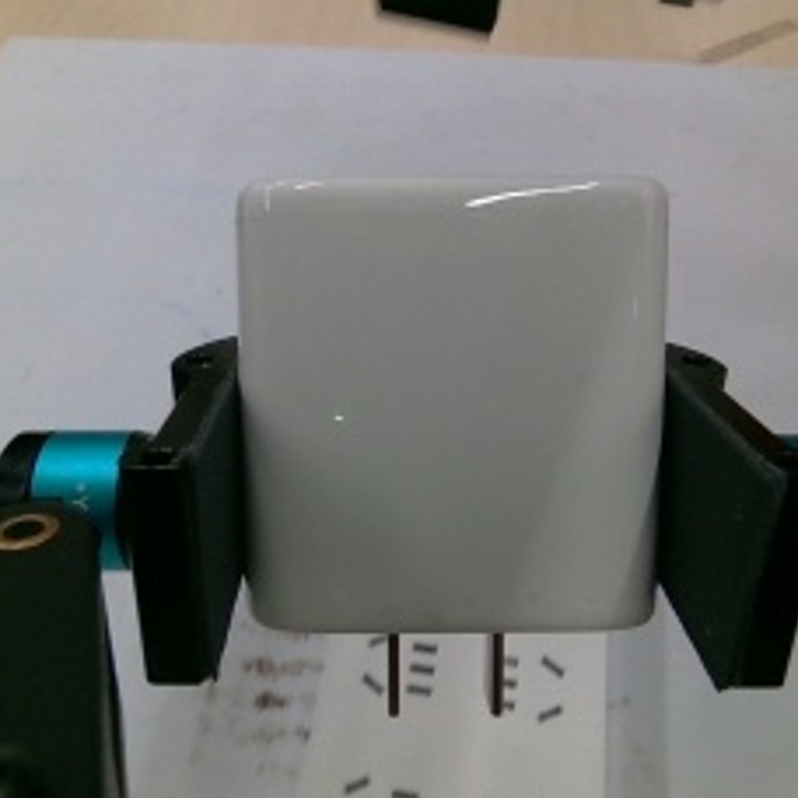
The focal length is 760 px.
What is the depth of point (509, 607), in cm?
9.2
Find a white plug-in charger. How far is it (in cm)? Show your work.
Location: (456, 299)
Edge pixels: (451, 183), (451, 631)
Size in pixels = 631 − 183 = 448 px
Actual size ≈ 5.3 cm
Depth = focal length × actual size / size in pixels = 760 × 5.3 / 448 = 9.0 cm
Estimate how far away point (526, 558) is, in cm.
8.9
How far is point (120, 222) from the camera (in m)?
0.385
